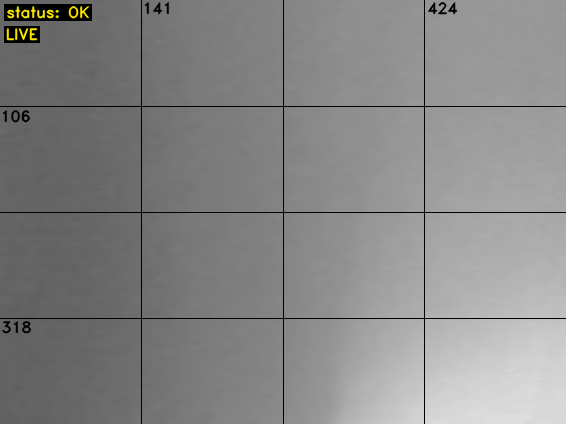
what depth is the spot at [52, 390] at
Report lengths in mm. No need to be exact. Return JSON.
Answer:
{"answer_mm": 71}
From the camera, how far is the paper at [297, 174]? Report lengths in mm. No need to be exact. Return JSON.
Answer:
{"answer_mm": 82}
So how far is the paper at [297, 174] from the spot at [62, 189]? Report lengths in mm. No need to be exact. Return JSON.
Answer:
{"answer_mm": 24}
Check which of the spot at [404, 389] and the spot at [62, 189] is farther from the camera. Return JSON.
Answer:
{"answer": "spot at [404, 389]"}
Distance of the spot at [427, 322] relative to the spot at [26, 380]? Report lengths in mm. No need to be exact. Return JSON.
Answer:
{"answer_mm": 51}
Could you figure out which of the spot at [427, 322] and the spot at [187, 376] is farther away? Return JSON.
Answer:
{"answer": "spot at [427, 322]"}
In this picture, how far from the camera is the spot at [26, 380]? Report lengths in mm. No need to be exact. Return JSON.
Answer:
{"answer_mm": 71}
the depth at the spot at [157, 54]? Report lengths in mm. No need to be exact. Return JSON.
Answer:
{"answer_mm": 68}
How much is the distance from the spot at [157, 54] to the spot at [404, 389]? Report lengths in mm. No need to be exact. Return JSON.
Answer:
{"answer_mm": 55}
